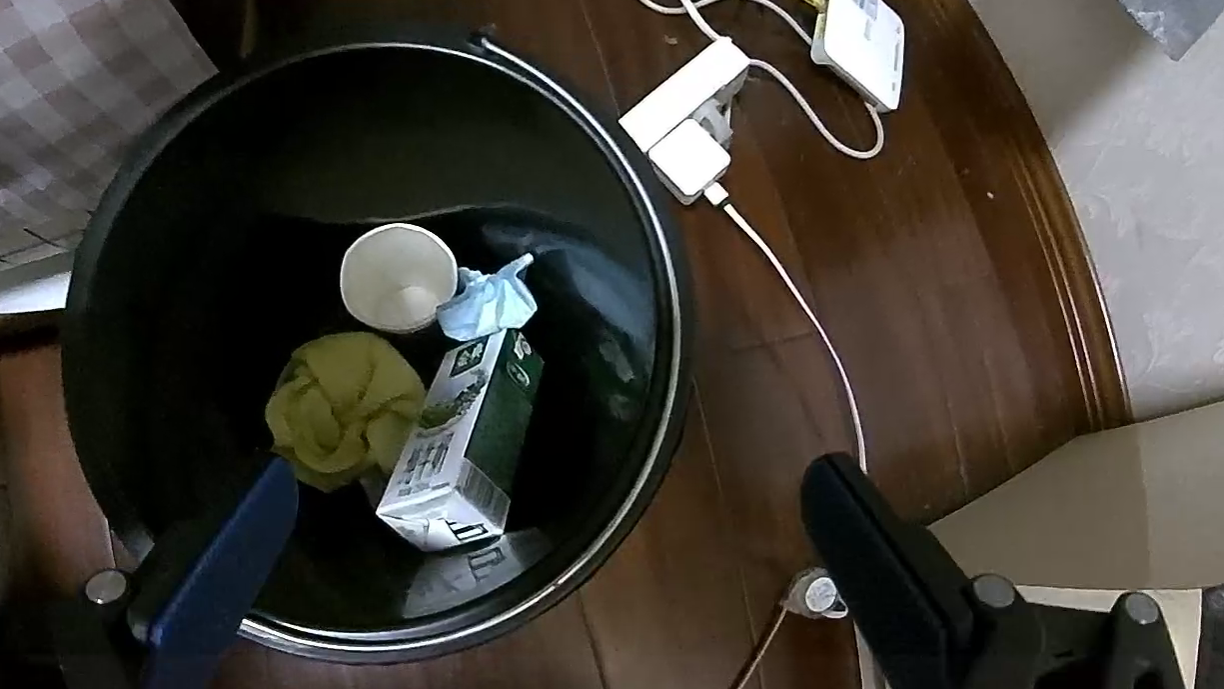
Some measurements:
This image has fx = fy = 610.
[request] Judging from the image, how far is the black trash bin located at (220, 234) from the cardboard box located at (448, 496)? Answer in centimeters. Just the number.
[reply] 16.9
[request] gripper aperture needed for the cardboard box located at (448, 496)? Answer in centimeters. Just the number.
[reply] 5.6
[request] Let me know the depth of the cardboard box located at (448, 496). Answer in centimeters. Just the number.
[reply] 26.6
